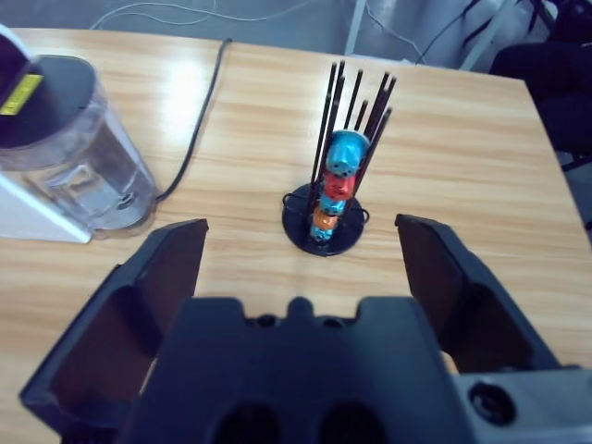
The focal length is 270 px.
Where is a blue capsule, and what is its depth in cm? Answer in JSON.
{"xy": [348, 147], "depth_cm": 20.5}
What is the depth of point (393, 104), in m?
0.48
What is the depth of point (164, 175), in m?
0.38
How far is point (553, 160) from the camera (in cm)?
45.3
